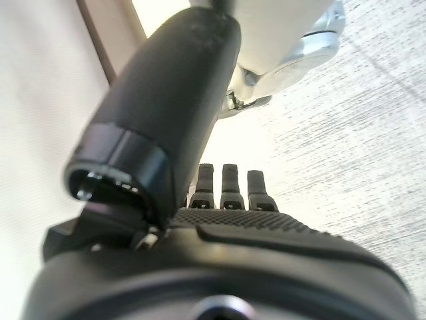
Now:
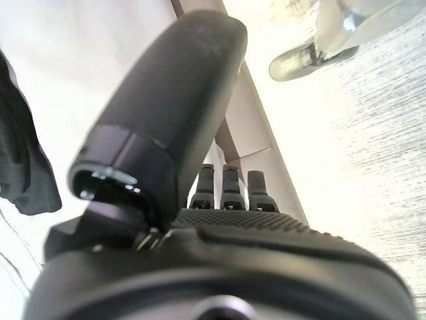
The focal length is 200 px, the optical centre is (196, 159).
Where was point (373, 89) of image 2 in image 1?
[285, 130]
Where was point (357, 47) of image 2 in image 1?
[270, 95]
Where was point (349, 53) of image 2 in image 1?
[263, 101]
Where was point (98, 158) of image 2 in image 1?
on the gripper
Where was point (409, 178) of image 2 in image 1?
[320, 206]
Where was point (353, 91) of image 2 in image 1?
[270, 131]
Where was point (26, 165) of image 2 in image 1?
out of view
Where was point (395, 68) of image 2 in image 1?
[301, 113]
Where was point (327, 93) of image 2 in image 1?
[250, 131]
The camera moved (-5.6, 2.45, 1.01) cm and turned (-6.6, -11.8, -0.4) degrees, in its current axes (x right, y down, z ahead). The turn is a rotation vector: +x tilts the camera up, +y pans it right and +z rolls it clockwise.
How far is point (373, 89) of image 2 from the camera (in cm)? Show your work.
Match in image 1: (285, 130)
Lens distortion: small
Corrected for the turn = (285, 130) rotated by (6.6, 11.8, 0.4) degrees = (344, 101)
Shift in x = 344 - 373 = -29 px
Pixels from centre = 344 - 196 = 148 px
Depth = (focal length * move right - pixels from centre * move ahead) / shift = (200 * (-5.6) - 148 * 1.01) / (-29) = (-1120 - 149.48) / (-29) = -1269.48 / (-29) = 43.8 cm
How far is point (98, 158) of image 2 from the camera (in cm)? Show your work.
Match in image 1: it moves with the camera, so can't triangulate
Depth by eye ≈ 4.8 cm
